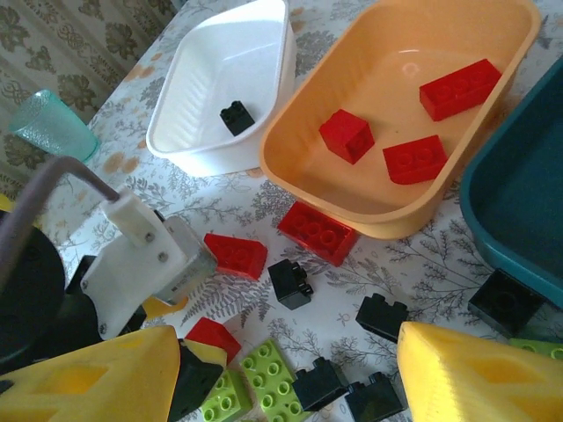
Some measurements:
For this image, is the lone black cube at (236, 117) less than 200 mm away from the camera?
Nope
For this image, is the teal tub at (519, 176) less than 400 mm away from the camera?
Yep
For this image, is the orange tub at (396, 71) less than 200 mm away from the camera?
Nope
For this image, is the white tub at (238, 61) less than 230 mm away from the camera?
Nope
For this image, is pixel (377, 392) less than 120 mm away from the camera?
Nope
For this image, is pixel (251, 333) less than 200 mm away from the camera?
Nope
